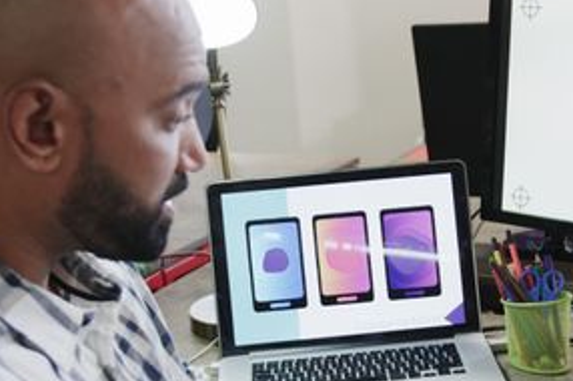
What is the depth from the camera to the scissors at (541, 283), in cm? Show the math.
Edges: (544, 259), (544, 301)
Real size across the view: about 5.0 cm
Size in the image = 301 - 259 = 42 px
Focal length: about 1080 px
Depth = focal length * real size / size in the image = 1080 * 5.0 / 42 = 128.6 cm
